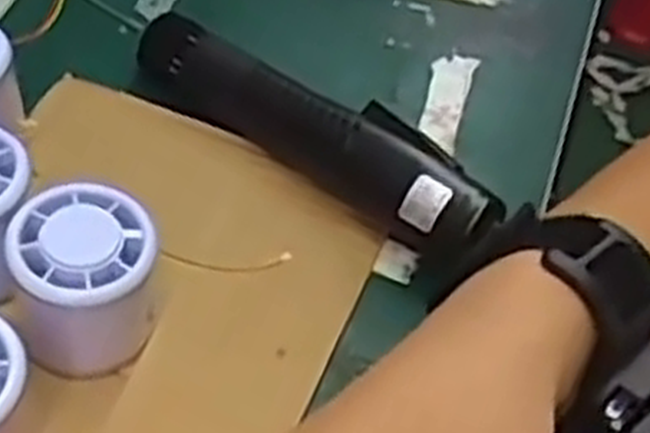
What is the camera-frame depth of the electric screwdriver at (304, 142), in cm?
52.8
